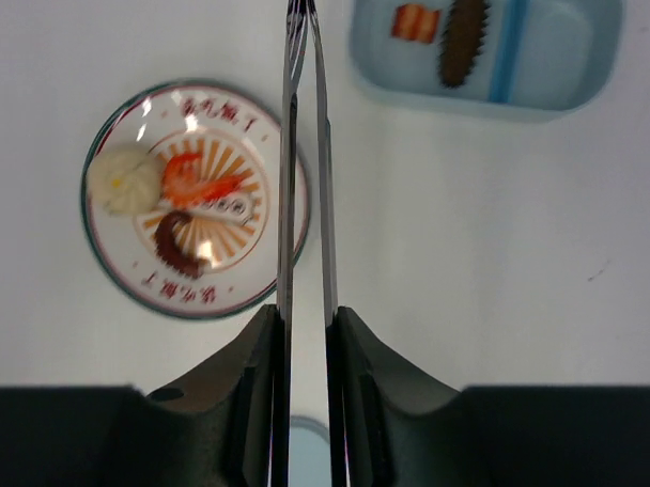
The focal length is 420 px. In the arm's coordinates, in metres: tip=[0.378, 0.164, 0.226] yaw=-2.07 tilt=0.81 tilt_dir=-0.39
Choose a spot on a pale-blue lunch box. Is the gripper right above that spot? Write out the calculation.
Pale-blue lunch box: pixel (548, 53)
Going straight down, the gripper lands at: (339, 267)
Gap right in the image ≈ 0.165 m
Gap up in the image ≈ 0.170 m
Image right, in the arm's axes = (cos(yaw), sin(yaw)) = (cos(-2.07), sin(-2.07)) = (-0.479, -0.878)
Image up, in the arm's axes = (-sin(yaw), cos(yaw)) = (0.878, -0.479)
Move = gap right * image right + gap up * image up = 0.165 * (-0.479, -0.878) + 0.170 * (0.878, -0.479) = (0.070, -0.226) m
Target = tip + move = (0.378, 0.164) + (0.070, -0.226) = (0.448, -0.062) m
Length of the move = sqrt(0.070^2 + (-0.226)^2) = 0.237 m
Lined up (within 0.02 m)? 0.237 >= 0.02, so no
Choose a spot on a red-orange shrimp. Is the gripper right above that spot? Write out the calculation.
Red-orange shrimp: pixel (196, 182)
Going straight down, the gripper lands at: (339, 267)
Gap right in the image ≈ -0.121 m
Gap up in the image ≈ 0.074 m
Image right, in the arm's axes = (cos(yaw), sin(yaw)) = (cos(-2.07), sin(-2.07)) = (-0.479, -0.878)
Image up, in the arm's axes = (-sin(yaw), cos(yaw)) = (0.878, -0.479)
Move = gap right * image right + gap up * image up = -0.121 * (-0.479, -0.878) + 0.074 * (0.878, -0.479) = (0.123, 0.071) m
Target = tip + move = (0.378, 0.164) + (0.123, 0.071) = (0.501, 0.235) m
Length of the move = sqrt(0.123^2 + 0.071^2) = 0.142 m
Lined up (within 0.02 m)? 0.142 >= 0.02, so no
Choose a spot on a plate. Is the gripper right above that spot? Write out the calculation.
Plate: pixel (110, 256)
Going straight down, the gripper lands at: (339, 267)
Gap right in the image ≈ -0.199 m
Gap up in the image ≈ 0.010 m
Image right, in the arm's axes = (cos(yaw), sin(yaw)) = (cos(-2.07), sin(-2.07)) = (-0.479, -0.878)
Image up, in the arm's axes = (-sin(yaw), cos(yaw)) = (0.878, -0.479)
Move = gap right * image right + gap up * image up = -0.199 * (-0.479, -0.878) + 0.010 * (0.878, -0.479) = (0.104, 0.170) m
Target = tip + move = (0.378, 0.164) + (0.104, 0.170) = (0.482, 0.334) m
Length of the move = sqrt(0.104^2 + 0.170^2) = 0.199 m
Lined up (within 0.02 m)? 0.199 >= 0.02, so no
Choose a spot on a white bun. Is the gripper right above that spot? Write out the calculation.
White bun: pixel (124, 179)
Going straight down, the gripper lands at: (339, 267)
Gap right in the image ≈ -0.167 m
Gap up in the image ≈ 0.072 m
Image right, in the arm's axes = (cos(yaw), sin(yaw)) = (cos(-2.07), sin(-2.07)) = (-0.479, -0.878)
Image up, in the arm's axes = (-sin(yaw), cos(yaw)) = (0.878, -0.479)
Move = gap right * image right + gap up * image up = -0.167 * (-0.479, -0.878) + 0.072 * (0.878, -0.479) = (0.143, 0.112) m
Target = tip + move = (0.378, 0.164) + (0.143, 0.112) = (0.521, 0.276) m
Length of the move = sqrt(0.143^2 + 0.112^2) = 0.182 m
Lined up (within 0.02 m)? 0.182 >= 0.02, so no
